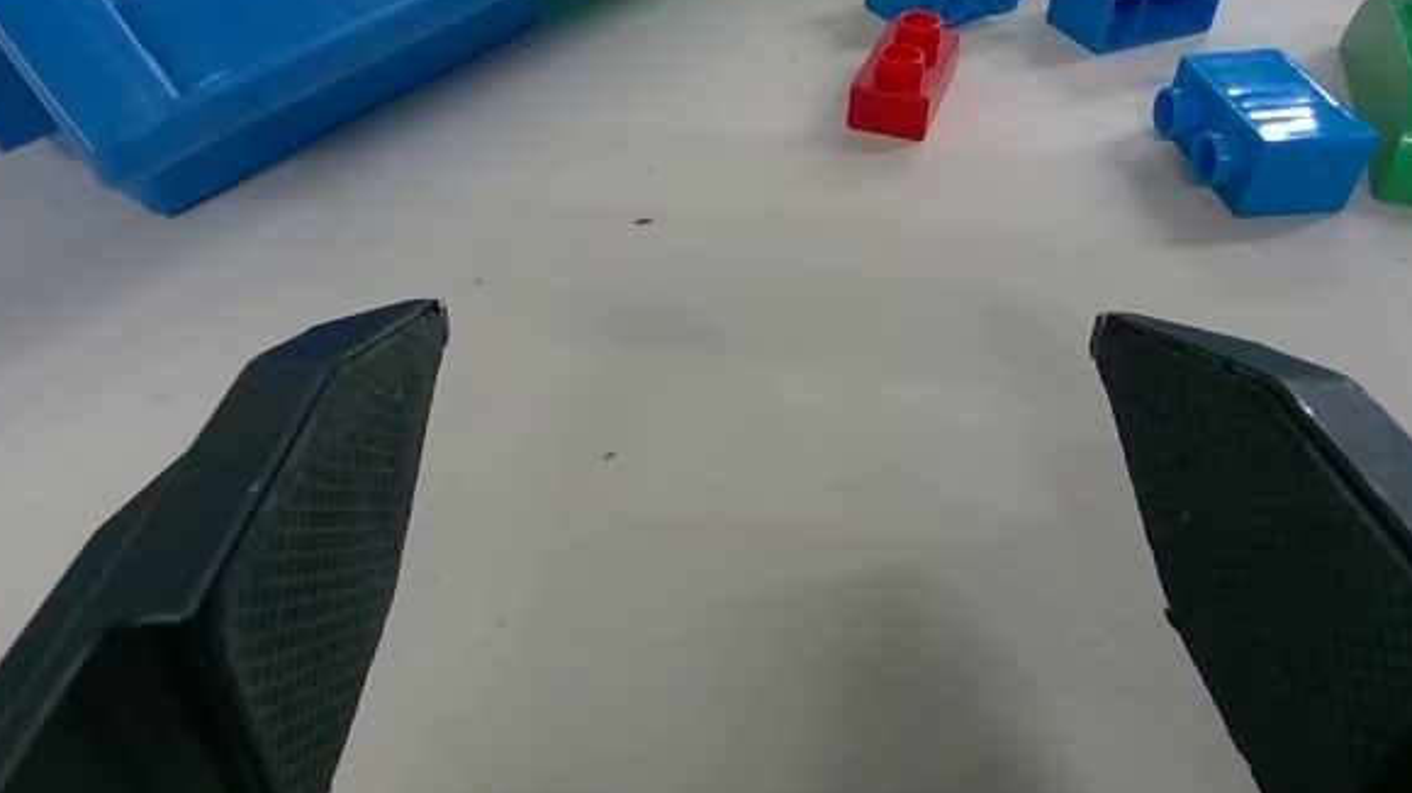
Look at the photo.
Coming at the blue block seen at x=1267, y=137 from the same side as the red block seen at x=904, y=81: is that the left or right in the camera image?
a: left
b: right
a: left
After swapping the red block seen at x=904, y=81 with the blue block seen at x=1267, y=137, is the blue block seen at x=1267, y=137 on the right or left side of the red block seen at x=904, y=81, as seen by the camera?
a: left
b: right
a: left
